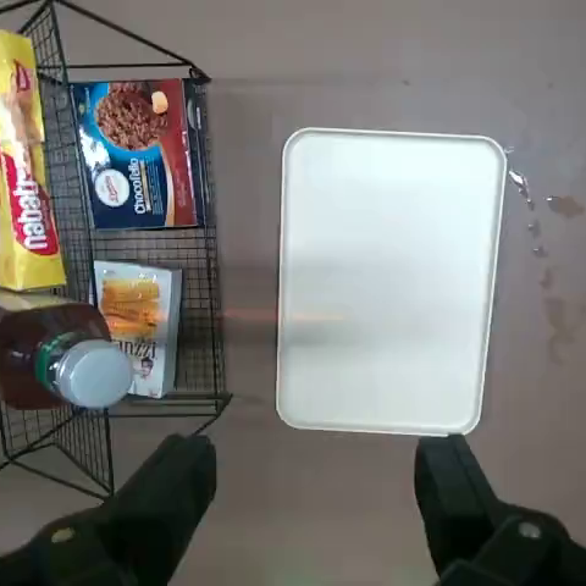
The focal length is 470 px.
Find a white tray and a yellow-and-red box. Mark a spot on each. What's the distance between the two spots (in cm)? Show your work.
White tray: pixel (386, 280), depth ≈ 59.4 cm
Yellow-and-red box: pixel (7, 159), depth ≈ 36.1 cm
Difference in the image plane ≈ 32.2 cm
Depth difference = 59.4 - 36.1 = 23.3 cm
Distance = sqrt(difference in the image plane^2 + depth difference^2) = sqrt(32.2^2 + 23.3^2) = 39.7 cm
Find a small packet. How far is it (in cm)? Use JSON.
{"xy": [136, 325], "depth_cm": 55.9}
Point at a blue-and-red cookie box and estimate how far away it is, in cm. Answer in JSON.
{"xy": [136, 151], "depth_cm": 51.2}
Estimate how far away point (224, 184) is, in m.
0.58
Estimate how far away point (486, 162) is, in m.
0.56
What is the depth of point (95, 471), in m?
0.64
